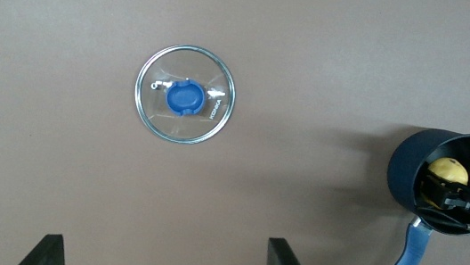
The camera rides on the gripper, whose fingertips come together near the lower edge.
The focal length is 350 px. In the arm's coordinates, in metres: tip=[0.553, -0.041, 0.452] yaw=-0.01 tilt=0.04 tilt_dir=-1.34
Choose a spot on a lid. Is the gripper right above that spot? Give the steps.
Lid: at (185, 94)
Spot straight below the gripper: (180, 129)
Offset right in the picture ≈ 0.011 m
Offset up in the picture ≈ 0.064 m
Picture right, in the arm's axes = (cos(yaw), sin(yaw)) = (cos(-0.01), sin(-0.01)) = (1.000, -0.010)
Picture up, in the arm's axes = (-sin(yaw), cos(yaw)) = (0.010, 1.000)
Move = offset right × picture right + offset up × picture up = 0.011 × (1.000, -0.010) + 0.064 × (0.010, 1.000) = (0.012, 0.064) m
New position = tip + move = (0.553, -0.041) + (0.012, 0.064) = (0.565, 0.023) m
Length of the move = √(0.012² + 0.064²) = 0.065 m
Lined up (within 0.02 m)? 0.065 ≥ 0.02, so no
